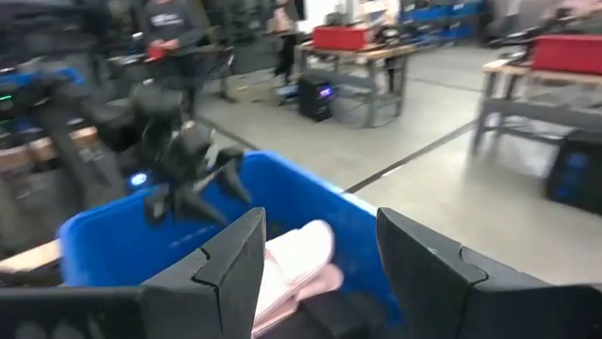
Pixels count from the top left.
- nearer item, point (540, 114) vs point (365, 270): point (365, 270)
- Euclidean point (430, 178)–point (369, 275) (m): 2.3
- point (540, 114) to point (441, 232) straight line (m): 1.3
